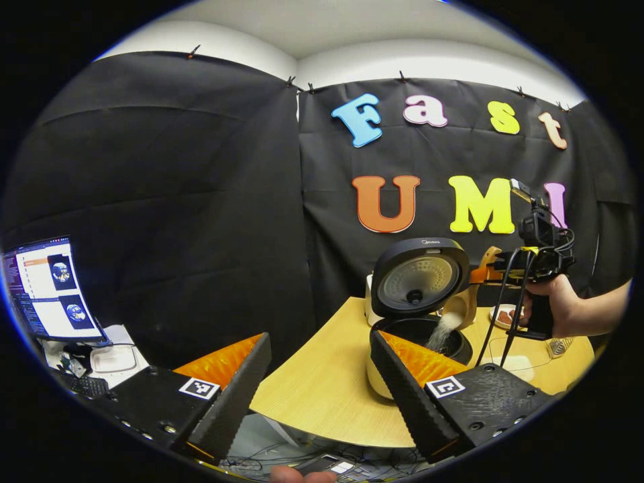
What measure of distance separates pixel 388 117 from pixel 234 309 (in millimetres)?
1212

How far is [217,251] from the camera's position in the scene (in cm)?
71.9

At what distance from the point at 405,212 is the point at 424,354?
900mm

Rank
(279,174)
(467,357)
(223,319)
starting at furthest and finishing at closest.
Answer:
(279,174)
(223,319)
(467,357)

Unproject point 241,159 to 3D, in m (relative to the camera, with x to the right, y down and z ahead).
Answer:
(-0.320, -0.368, 0.753)

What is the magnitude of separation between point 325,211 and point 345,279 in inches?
15.93

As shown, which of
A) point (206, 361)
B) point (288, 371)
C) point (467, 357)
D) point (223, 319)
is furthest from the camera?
point (223, 319)

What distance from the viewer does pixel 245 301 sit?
0.817 m

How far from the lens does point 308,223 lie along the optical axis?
106.7 centimetres

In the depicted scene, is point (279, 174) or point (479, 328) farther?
point (279, 174)

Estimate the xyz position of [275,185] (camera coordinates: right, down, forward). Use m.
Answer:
(-0.207, -0.281, 0.904)

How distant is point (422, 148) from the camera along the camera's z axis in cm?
82.6

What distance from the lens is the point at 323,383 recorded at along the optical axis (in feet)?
1.356

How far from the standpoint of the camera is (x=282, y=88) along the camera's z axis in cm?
83.4

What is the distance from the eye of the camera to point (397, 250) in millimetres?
378

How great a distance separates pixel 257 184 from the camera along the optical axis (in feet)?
2.719

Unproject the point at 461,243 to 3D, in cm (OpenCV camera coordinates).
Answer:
(62.9, 0.8, 82.3)

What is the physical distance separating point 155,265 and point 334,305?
885 millimetres

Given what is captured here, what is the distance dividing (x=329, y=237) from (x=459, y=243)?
2.059ft

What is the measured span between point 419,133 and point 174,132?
101.8cm

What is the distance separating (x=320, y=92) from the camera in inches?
36.74

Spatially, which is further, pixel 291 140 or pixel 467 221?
pixel 291 140

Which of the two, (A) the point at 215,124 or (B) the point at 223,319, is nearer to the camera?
(A) the point at 215,124
